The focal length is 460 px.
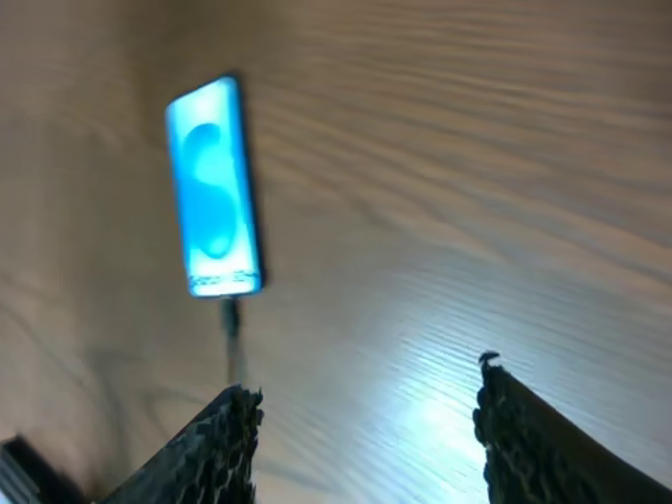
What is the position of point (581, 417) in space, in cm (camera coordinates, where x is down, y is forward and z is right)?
(8.2, 21.9, 12.1)

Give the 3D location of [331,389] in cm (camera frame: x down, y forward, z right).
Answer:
(9.1, 30.2, -0.3)

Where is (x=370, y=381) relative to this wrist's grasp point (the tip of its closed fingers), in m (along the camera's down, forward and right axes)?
(0.047, 0.190, 0.019)

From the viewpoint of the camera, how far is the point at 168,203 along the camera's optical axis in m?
0.379

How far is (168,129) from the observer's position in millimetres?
373

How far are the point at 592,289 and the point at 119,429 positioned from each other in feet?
1.424

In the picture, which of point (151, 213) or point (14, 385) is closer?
point (151, 213)

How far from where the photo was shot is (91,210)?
44.3cm

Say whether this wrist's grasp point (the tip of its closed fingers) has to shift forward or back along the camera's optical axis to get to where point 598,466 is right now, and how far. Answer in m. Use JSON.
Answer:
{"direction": "back", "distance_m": 0.037}

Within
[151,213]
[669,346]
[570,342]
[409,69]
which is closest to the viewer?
[669,346]

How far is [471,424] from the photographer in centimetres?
8.2

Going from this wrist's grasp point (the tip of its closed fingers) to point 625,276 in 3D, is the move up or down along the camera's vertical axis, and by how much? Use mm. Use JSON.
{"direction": "up", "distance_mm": 23}

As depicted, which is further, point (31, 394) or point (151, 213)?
point (31, 394)

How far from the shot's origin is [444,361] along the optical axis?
0.840ft

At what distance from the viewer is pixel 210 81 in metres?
0.343

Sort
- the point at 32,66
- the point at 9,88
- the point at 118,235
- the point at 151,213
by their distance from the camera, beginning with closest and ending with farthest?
the point at 151,213 < the point at 118,235 < the point at 32,66 < the point at 9,88

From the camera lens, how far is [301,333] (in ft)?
1.023

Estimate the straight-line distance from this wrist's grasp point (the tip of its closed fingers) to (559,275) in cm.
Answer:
16.6

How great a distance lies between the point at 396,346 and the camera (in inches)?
10.73

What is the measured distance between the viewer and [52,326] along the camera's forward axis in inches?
19.82

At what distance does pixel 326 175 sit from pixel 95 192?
267mm

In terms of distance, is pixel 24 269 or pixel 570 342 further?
pixel 24 269

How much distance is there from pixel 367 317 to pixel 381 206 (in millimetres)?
69

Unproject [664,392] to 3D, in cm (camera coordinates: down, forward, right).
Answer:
(6.4, 19.9, 14.9)

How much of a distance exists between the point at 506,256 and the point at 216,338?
0.231 m

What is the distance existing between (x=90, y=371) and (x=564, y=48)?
49.1 cm

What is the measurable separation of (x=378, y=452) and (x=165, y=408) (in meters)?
0.211
